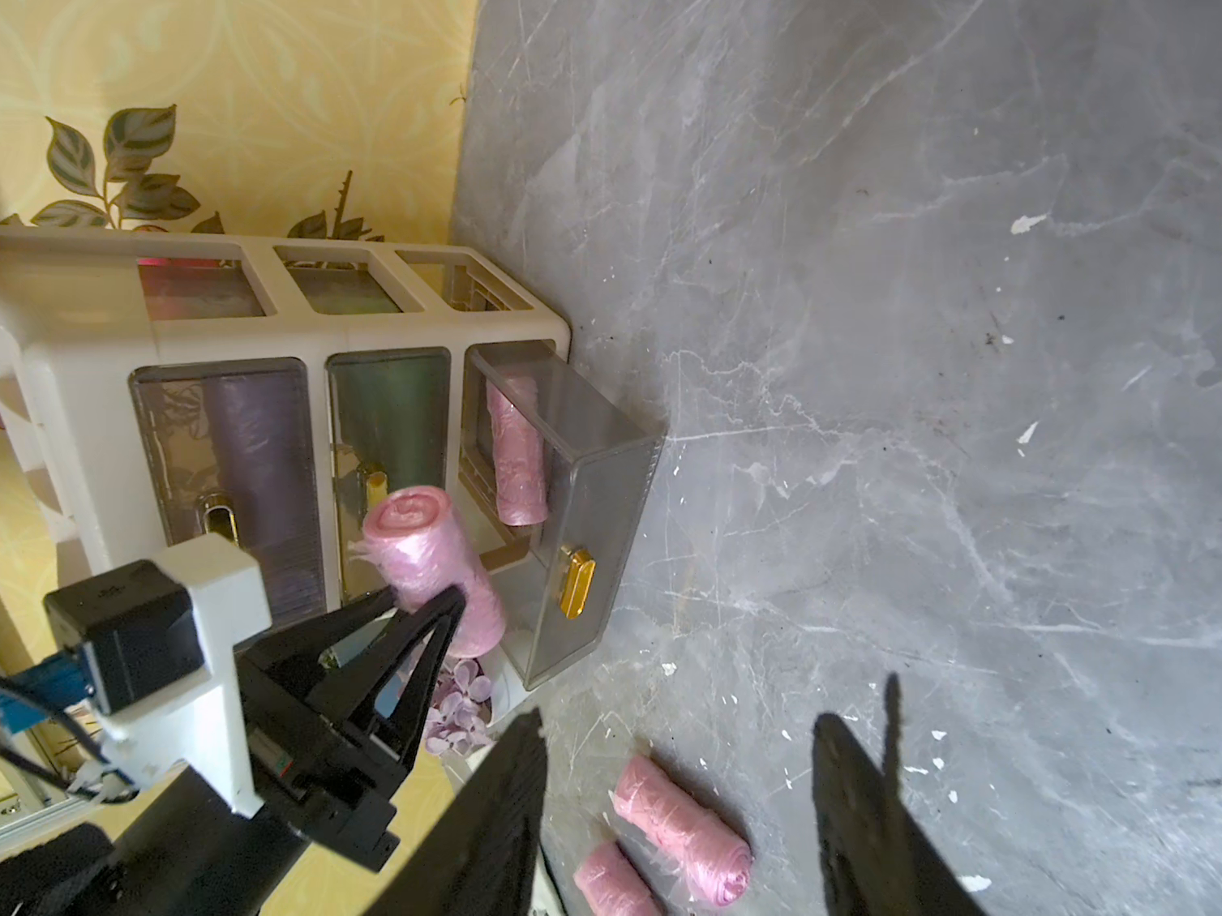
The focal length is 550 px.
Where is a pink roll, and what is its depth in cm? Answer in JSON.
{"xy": [423, 556], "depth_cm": 24.8}
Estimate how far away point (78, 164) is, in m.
0.38
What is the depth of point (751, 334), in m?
0.28
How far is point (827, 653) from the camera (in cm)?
27.5
